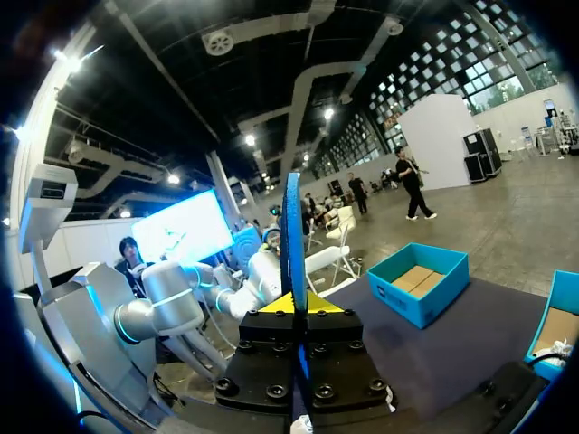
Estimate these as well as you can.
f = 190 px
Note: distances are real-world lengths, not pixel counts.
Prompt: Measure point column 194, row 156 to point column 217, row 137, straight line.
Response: 1.03 m

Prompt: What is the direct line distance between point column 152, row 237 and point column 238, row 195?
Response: 5.46 m

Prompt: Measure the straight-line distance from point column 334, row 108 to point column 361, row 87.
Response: 1.37 m

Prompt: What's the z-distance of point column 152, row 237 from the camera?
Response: 1.48 m

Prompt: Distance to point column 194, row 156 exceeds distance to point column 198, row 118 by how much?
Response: 1.17 m

